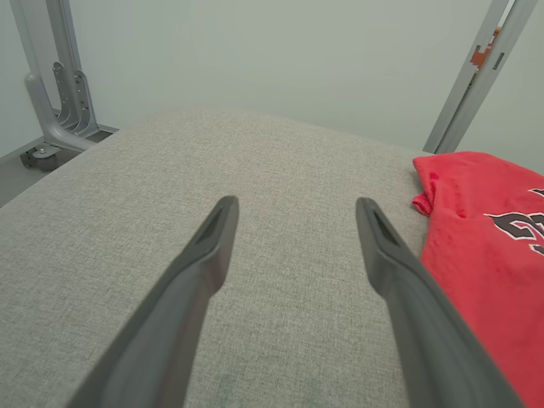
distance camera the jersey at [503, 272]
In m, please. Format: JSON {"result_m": 0.218}
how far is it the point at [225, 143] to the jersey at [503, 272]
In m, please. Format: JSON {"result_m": 0.302}
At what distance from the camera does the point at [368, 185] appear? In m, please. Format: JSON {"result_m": 0.314}
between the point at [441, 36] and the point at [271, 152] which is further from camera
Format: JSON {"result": "point at [441, 36]"}
